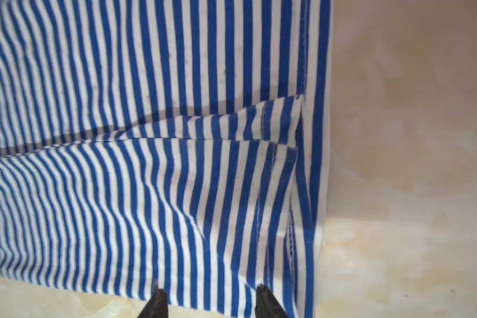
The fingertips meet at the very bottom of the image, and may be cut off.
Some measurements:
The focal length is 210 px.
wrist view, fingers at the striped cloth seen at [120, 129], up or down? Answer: Up
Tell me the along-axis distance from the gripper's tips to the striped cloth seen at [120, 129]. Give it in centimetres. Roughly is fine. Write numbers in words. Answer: Eight centimetres
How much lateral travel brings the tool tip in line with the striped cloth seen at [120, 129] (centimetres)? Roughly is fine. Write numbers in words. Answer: Six centimetres left
